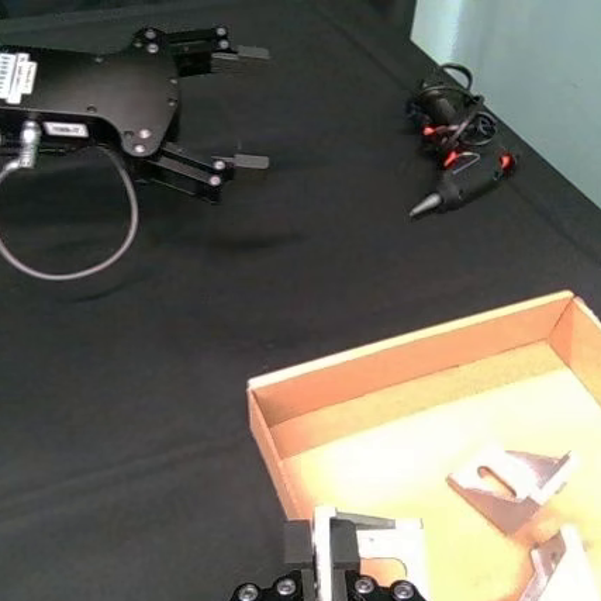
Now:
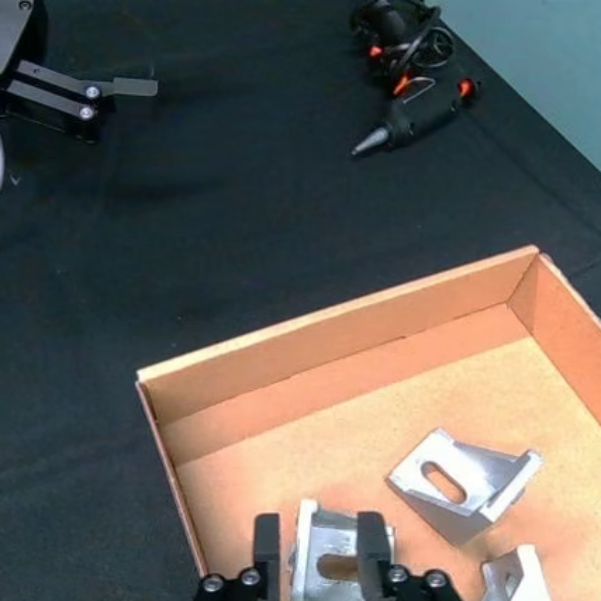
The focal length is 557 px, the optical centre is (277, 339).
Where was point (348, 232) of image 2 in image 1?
[408, 279]
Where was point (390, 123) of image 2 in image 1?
[442, 190]
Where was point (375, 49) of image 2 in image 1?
[427, 129]
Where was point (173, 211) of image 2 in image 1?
[261, 260]
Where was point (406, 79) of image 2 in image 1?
[454, 154]
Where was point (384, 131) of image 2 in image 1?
[437, 197]
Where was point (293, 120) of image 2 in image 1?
[358, 186]
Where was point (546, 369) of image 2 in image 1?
[582, 395]
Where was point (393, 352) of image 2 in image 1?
[449, 377]
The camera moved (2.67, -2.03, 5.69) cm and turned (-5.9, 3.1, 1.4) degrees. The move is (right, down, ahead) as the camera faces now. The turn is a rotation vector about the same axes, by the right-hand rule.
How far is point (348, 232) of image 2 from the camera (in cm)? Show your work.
In image 1: (408, 279)
Lens distortion: small
With the camera's turn undone = (408, 279) rotated by (5.9, -3.1, -1.4) degrees = (376, 218)
Shift in x = 376 − 348 = 28 px
Pixels from centre = 376 − 277 = 99 px
Depth = (focal length × move right − pixels from centre × move ahead) / shift = (557 × 2.67 − 99 × 5.69) / 28 = (1487.19 − 563.31) / 28 = 923.88 / 28 = 33.0 cm
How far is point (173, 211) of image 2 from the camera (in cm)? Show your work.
In image 1: (261, 260)
Lens distortion: small
With the camera's turn undone = (261, 260) rotated by (5.9, -3.1, -1.4) degrees = (227, 201)
Shift in x = 227 − 173 = 54 px
Pixels from centre = 227 − 277 = -50 px
Depth = (focal length × move right − pixels from centre × move ahead) / shift = (557 × 2.67 − (-50) × 5.69) / 54 = (1487.19 − (-284.5)) / 54 = 1771.69 / 54 = 32.8 cm
